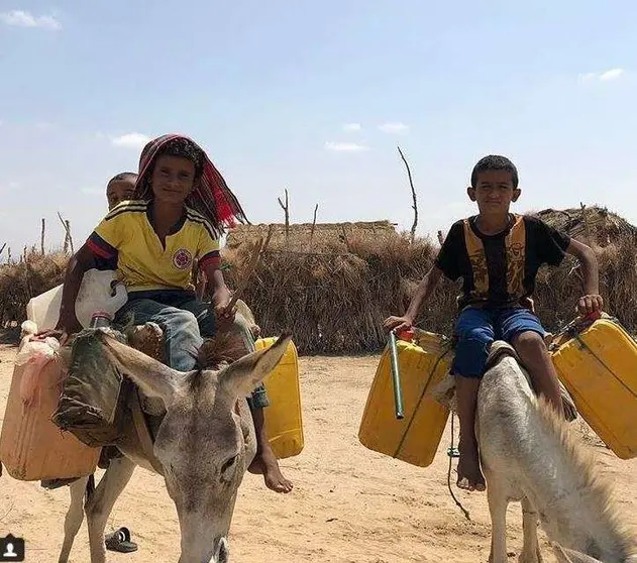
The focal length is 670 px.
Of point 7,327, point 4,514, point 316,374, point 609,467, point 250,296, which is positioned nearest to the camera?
point 4,514

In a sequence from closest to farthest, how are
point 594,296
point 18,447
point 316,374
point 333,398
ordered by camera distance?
1. point 18,447
2. point 594,296
3. point 333,398
4. point 316,374

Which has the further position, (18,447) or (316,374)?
(316,374)

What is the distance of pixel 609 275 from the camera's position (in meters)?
16.3

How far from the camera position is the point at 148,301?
3.79 metres

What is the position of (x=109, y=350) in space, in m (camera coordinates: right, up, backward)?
(-0.88, -0.29, -2.82)

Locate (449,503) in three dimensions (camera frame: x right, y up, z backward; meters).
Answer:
(1.18, -2.01, -6.06)

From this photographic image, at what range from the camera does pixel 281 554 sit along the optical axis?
16.1 ft

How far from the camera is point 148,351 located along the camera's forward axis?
3389 millimetres

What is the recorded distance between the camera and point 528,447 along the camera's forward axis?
3.31m

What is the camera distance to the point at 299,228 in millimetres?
20781

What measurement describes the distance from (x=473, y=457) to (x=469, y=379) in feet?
1.43

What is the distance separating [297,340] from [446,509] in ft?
32.8

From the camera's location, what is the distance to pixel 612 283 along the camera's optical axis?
53.7ft

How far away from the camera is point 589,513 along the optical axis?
2824mm

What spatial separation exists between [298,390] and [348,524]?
6.76 feet

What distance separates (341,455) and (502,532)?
3913 mm

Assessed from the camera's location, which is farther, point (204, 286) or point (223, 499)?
point (204, 286)

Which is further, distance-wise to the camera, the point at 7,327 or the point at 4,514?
the point at 7,327

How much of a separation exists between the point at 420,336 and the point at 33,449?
247 centimetres

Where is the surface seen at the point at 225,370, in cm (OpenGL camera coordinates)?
(-39, -37, -280)

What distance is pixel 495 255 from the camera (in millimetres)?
4449

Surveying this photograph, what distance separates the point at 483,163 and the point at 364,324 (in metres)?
11.6
